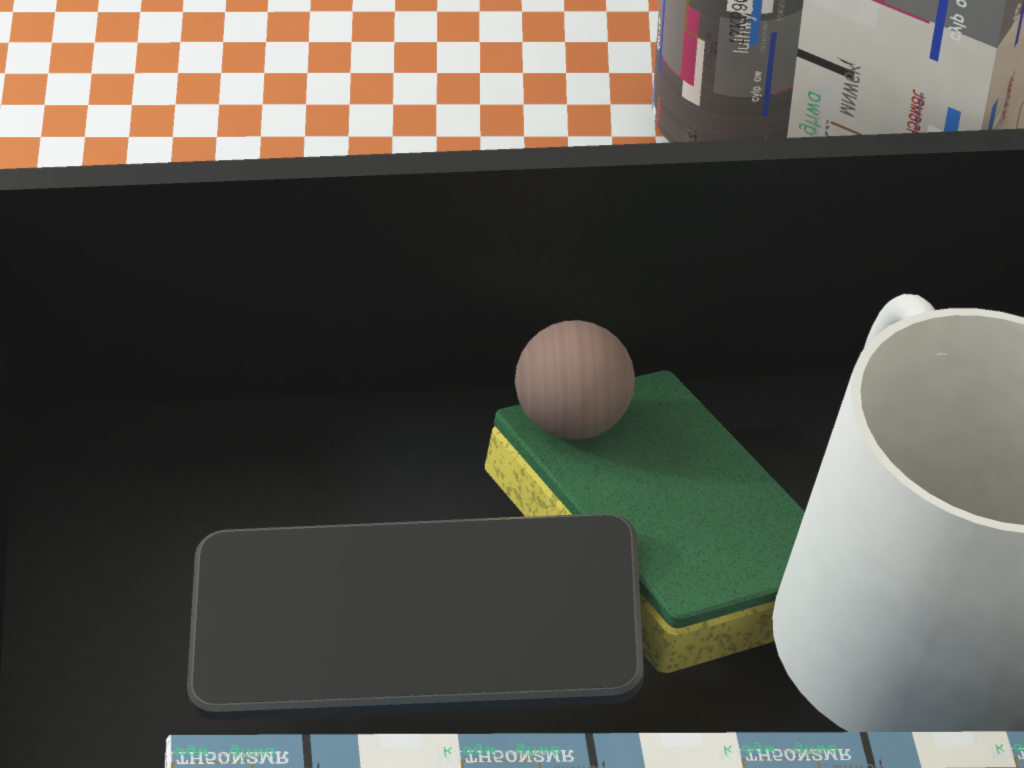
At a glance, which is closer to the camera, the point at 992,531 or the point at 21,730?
the point at 992,531

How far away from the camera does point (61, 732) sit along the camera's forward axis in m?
0.996

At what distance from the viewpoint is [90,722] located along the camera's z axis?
0.998 meters

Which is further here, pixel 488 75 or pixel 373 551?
pixel 488 75

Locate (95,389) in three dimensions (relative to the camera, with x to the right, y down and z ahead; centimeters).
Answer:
(-14.8, 0.2, 107.3)

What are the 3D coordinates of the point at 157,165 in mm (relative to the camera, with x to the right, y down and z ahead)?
(-117, -72, 994)

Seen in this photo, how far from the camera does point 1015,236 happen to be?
3.404 ft

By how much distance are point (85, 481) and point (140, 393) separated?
0.129 ft

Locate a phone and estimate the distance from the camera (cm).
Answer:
(415, 617), 94.9 cm

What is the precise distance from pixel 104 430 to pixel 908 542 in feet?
1.085

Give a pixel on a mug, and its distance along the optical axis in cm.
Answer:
(903, 560), 87.6 cm

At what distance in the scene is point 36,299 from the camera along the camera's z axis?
1.032 m

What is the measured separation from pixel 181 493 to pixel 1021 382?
30.3 cm

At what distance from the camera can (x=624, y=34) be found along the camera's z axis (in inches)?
47.29

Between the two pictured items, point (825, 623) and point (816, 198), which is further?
point (816, 198)

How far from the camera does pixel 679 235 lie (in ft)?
3.367

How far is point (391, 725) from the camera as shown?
3.276 ft

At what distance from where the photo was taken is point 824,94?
3.429 ft

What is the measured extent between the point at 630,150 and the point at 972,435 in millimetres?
150
